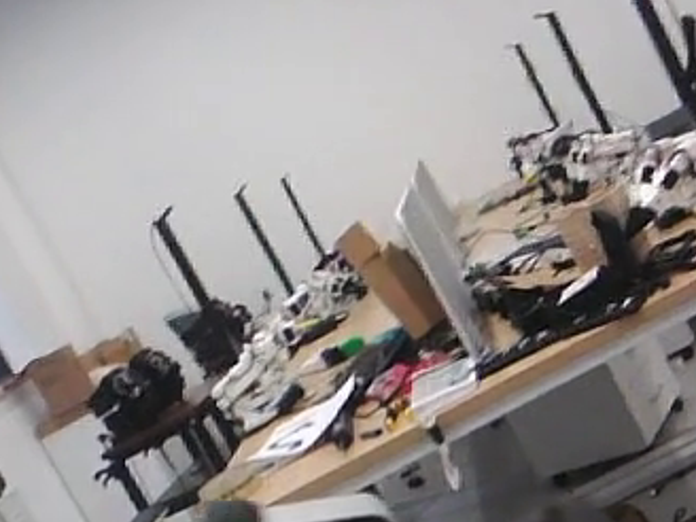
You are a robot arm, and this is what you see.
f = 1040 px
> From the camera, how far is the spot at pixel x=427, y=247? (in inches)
83.7 in
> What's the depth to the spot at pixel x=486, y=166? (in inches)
185.7 in
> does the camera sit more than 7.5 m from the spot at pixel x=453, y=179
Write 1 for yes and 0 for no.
0
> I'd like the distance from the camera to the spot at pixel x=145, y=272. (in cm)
514.3 cm
